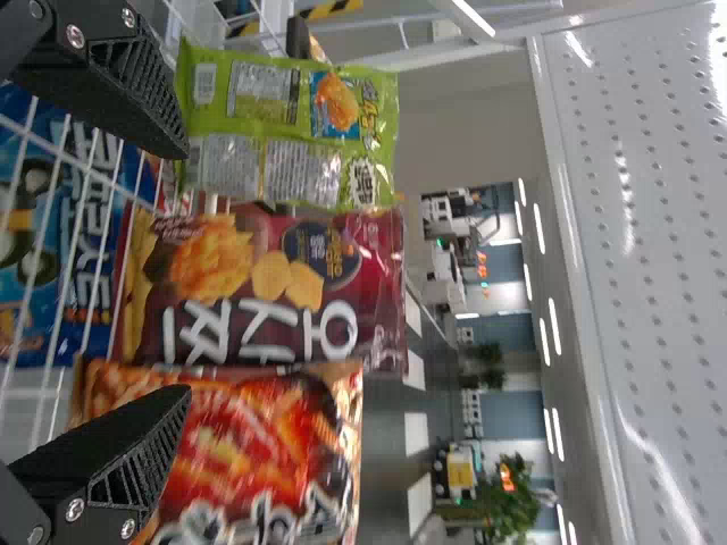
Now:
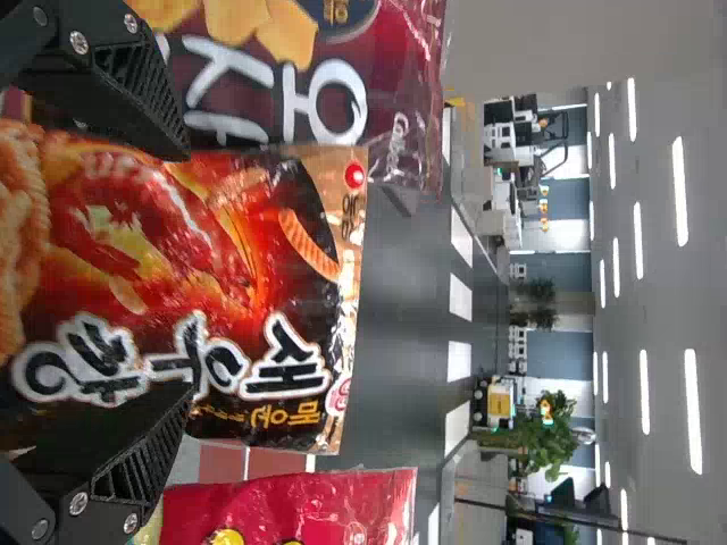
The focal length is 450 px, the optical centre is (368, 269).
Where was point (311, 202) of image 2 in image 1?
[329, 404]
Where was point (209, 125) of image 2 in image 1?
[256, 354]
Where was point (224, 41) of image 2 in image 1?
[265, 299]
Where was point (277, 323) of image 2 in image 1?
[312, 491]
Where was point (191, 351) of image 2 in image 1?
[260, 520]
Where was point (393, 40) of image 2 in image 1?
[371, 280]
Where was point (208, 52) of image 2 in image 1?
[255, 308]
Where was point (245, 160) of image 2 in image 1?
[287, 382]
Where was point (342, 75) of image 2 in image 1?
[340, 309]
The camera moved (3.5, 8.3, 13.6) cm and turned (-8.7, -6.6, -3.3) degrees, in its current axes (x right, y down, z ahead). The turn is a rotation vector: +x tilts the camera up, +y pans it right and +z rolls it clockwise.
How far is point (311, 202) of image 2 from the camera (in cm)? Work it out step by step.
Match in image 1: (329, 404)
Lens distortion: small
With the camera's turn undone = (329, 404) rotated by (8.7, 6.6, 3.3) degrees = (376, 331)
Disparity in y = 331 - 202 = 129 px
Pixels from centre = 331 - 269 = 62 px
Depth = (focal length · move down - pixels from centre · move ahead) / disparity = (450 · 8.3 - 62 · 13.6) / 129 = (3735 - 843.2) / 129 = 2891.8 / 129 = 22.4 cm
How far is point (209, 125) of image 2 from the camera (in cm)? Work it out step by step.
Match in image 1: (256, 354)
Lens distortion: small
With the camera's turn undone = (256, 354) rotated by (8.7, 6.6, 3.3) degrees = (309, 279)
Disparity in y = 279 - 125 = 154 px
Pixels from centre = 279 - 269 = 10 px
Depth = (focal length · move down - pixels from centre · move ahead) / disparity = (450 · 8.3 - 10 · 13.6) / 154 = (3735 - 136) / 154 = 3599 / 154 = 23.4 cm
